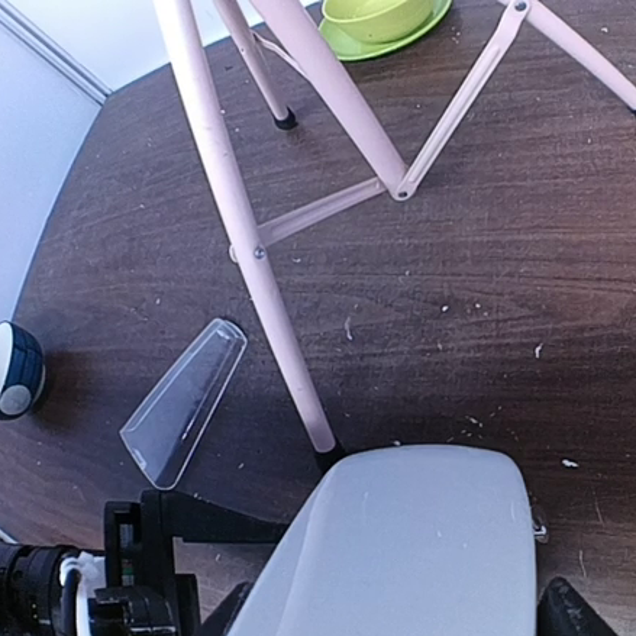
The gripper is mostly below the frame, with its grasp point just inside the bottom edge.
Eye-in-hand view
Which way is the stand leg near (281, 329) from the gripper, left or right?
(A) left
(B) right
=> A
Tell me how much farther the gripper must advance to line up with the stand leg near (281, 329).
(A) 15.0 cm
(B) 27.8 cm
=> A
